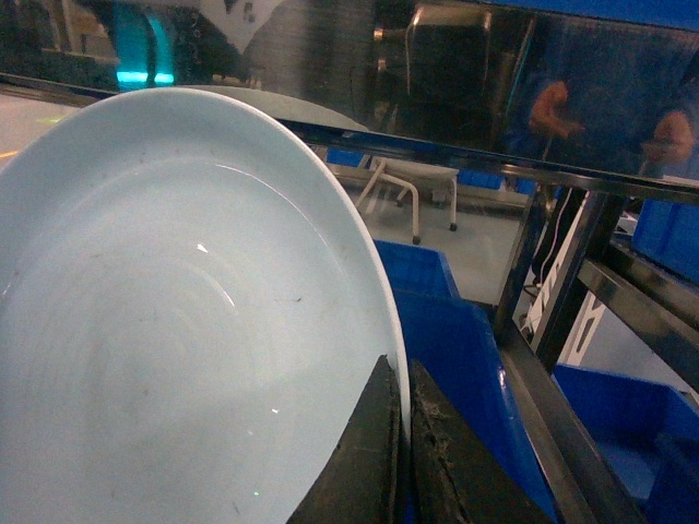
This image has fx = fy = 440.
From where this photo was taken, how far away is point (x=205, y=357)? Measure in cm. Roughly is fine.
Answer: 13 cm
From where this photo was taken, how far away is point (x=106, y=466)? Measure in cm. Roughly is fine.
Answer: 13 cm
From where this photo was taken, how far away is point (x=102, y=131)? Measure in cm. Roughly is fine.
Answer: 14 cm
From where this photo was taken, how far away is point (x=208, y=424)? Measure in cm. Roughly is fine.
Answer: 12 cm
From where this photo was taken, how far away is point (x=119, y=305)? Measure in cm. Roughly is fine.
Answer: 14 cm
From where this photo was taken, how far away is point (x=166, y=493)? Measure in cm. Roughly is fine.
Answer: 12 cm
